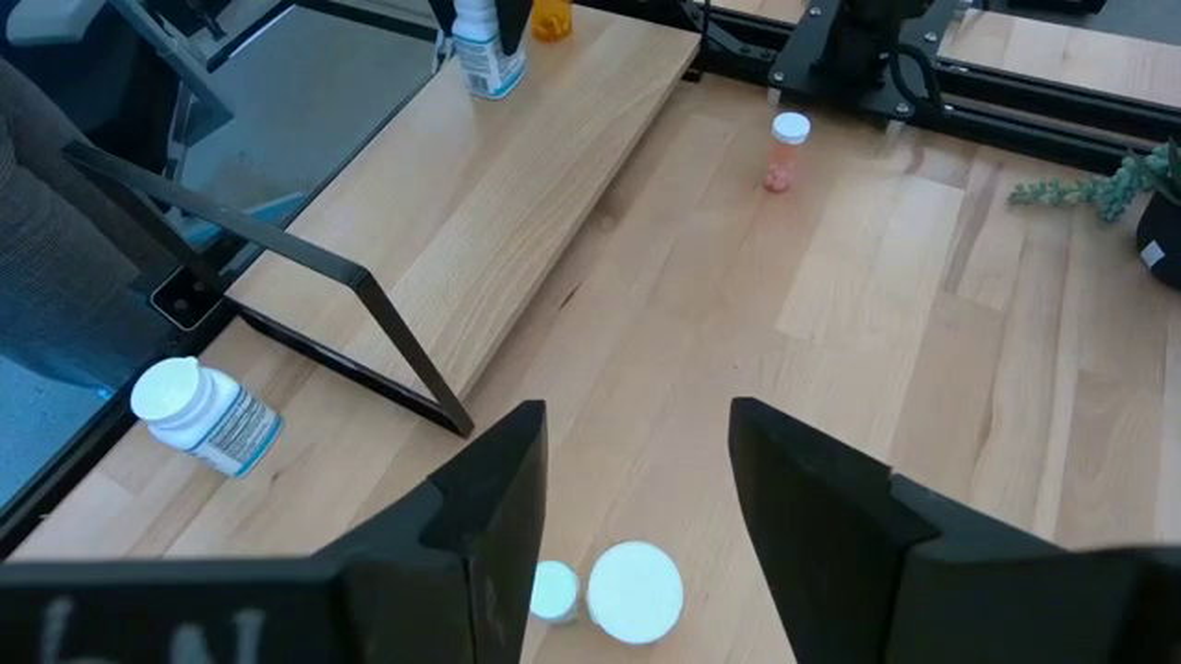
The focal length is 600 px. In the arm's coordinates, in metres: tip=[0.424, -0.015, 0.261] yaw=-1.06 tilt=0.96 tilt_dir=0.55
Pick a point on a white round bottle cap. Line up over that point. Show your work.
White round bottle cap: at (633, 587)
Spot straight below the gripper: (637, 614)
Offset right in the image: about -0.002 m
Offset up in the image: about 0.011 m
Image right, in the arm's axes = (cos(yaw), sin(yaw)) = (cos(-1.06), sin(-1.06)) = (0.489, -0.872)
Image up, in the arm's axes = (-sin(yaw), cos(yaw)) = (0.872, 0.489)
Move = offset right * image right + offset up * image up = -0.002 * (0.489, -0.872) + 0.011 * (0.872, 0.489) = (0.009, 0.007) m
Goal = tip + move = (0.424, -0.015) + (0.009, 0.007) = (0.433, -0.008) m
Distance to move = sqrt(0.009^2 + 0.007^2) = 0.011 m
Lined up to begin with (within 0.02 m)? 0.011 < 0.02, so yes
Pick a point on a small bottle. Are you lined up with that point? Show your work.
Small bottle: at (207, 417)
Spot straight below the gripper: (637, 614)
Offset right in the image: about -0.250 m
Offset up in the image: about 0.107 m
Image right, in the arm's axes = (cos(yaw), sin(yaw)) = (cos(-1.06), sin(-1.06)) = (0.489, -0.872)
Image up, in the arm's axes = (-sin(yaw), cos(yaw)) = (0.872, 0.489)
Move = offset right * image right + offset up * image up = -0.250 * (0.489, -0.872) + 0.107 * (0.872, 0.489) = (-0.029, 0.270) m
Goal = tip + move = (0.424, -0.015) + (-0.029, 0.270) = (0.395, 0.255) m
Distance to move = sqrt((-0.029)^2 + 0.270^2) = 0.272 m
Lined up (within 0.02 m)? 0.272 >= 0.02, so no
